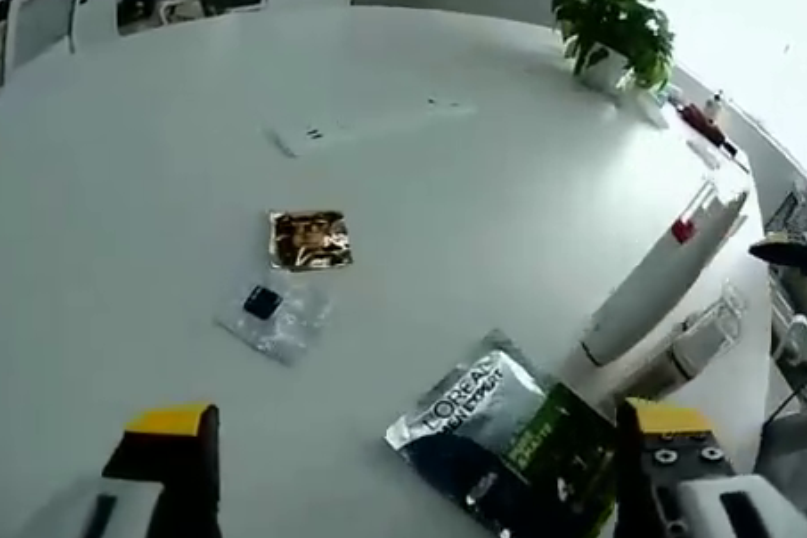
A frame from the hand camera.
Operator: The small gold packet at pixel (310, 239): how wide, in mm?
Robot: 62
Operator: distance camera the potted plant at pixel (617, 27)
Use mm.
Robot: 735
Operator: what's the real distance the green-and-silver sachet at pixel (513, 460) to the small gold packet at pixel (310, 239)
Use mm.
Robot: 217
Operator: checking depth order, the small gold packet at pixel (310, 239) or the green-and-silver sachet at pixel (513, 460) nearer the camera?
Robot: green-and-silver sachet
